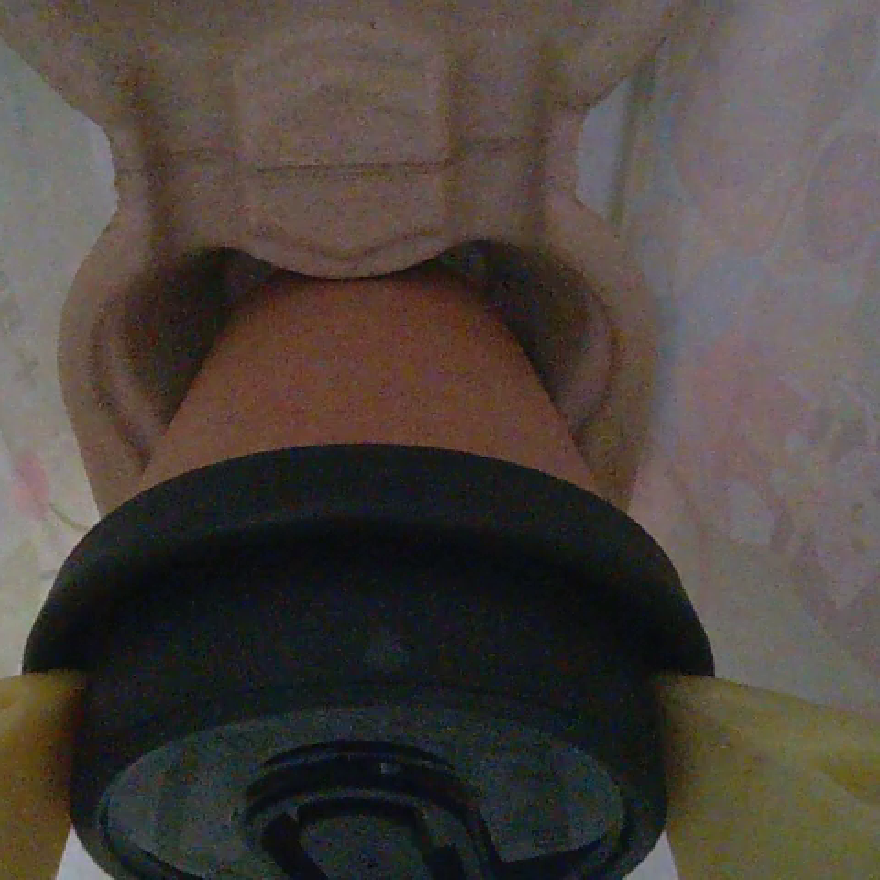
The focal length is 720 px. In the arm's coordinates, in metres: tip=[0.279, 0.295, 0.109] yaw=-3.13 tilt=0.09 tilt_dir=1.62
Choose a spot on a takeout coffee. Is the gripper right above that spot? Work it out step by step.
Takeout coffee: pixel (363, 376)
Spot straight below the gripper: (369, 697)
Gap right in the picture ≈ -0.001 m
Gap up in the picture ≈ 0.036 m
Picture right, in the arm's axes = (cos(yaw), sin(yaw)) = (cos(-3.13), sin(-3.13)) = (-1.000, -0.012)
Picture up, in the arm's axes = (-sin(yaw), cos(yaw)) = (0.012, -1.000)
Move = gap right · picture right + gap up · picture up = -0.001 · (-1.000, -0.012) + 0.036 · (0.012, -1.000) = (0.001, -0.036) m
New position = tip + move = (0.279, 0.295) + (0.001, -0.036) = (0.280, 0.259) m
Length of the move = √(0.001² + (-0.036)²) = 0.036 m
Lined up (within 0.02 m)? 0.036 ≥ 0.02, so no
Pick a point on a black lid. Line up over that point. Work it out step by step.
Black lid: pixel (363, 569)
Spot straight below the gripper: (369, 697)
Gap right in the picture ≈ -0.001 m
Gap up in the picture ≈ 0.029 m
Picture right, in the arm's axes = (cos(yaw), sin(yaw)) = (cos(-3.13), sin(-3.13)) = (-1.000, -0.012)
Picture up, in the arm's axes = (-sin(yaw), cos(yaw)) = (0.012, -1.000)
Move = gap right · picture right + gap up · picture up = -0.001 · (-1.000, -0.012) + 0.029 · (0.012, -1.000) = (0.001, -0.029) m
New position = tip + move = (0.279, 0.295) + (0.001, -0.029) = (0.280, 0.266) m
Length of the move = √(0.001² + (-0.029)²) = 0.029 m
Lined up already (within 0.02 m)? 0.029 ≥ 0.02, so no
